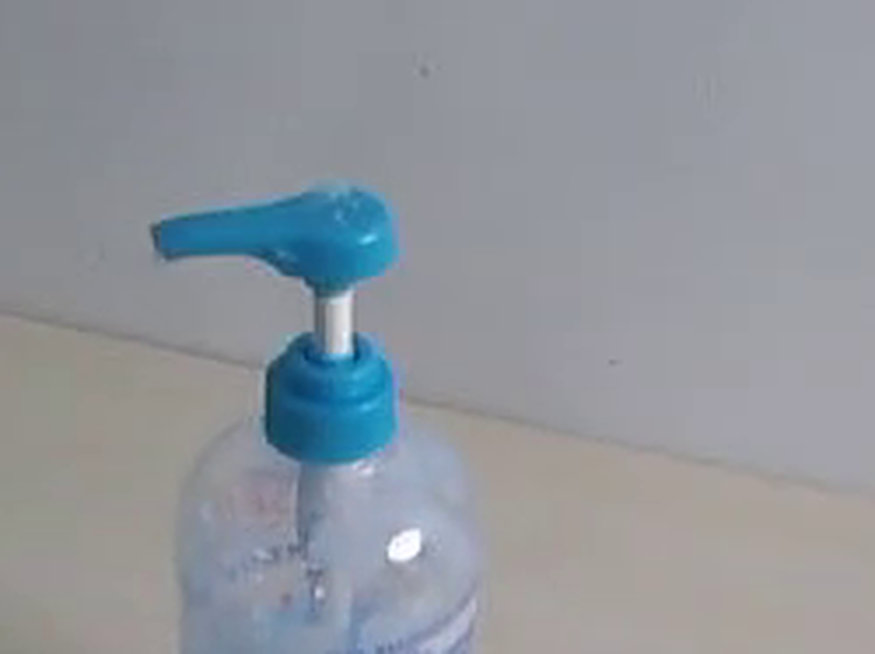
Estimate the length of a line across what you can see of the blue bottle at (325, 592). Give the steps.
Actual size ≈ 8.2 cm
Edges: (182, 602), (479, 583)
Size in pixels = √((479 - 182)² + (602 - 583)²) = 298 px
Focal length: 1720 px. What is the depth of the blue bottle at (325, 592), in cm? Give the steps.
Distance from the camera = focal length × actual size / size in pixels = 1720 × 8.2 / 298 = 47.3 cm
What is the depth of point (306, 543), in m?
0.456
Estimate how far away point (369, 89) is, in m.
0.718
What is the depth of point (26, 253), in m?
0.824
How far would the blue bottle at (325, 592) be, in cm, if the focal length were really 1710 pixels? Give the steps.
Distance from the camera = focal length × actual size / size in pixels = 1710 × 8.2 / 298 = 47.1 cm
